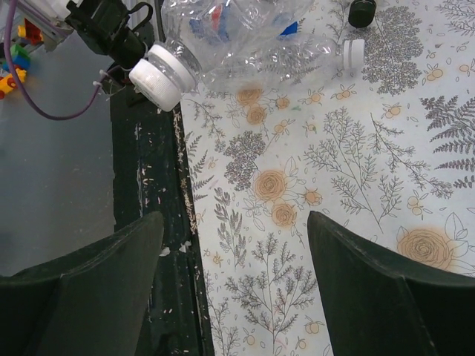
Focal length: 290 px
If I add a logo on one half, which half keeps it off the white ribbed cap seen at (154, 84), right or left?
Right
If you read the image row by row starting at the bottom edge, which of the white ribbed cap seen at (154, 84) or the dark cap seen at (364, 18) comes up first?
The white ribbed cap
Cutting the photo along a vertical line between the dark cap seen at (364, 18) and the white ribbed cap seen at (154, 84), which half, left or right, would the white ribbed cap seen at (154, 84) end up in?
Left
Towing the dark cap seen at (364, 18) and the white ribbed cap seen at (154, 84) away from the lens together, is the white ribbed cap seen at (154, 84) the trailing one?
Yes
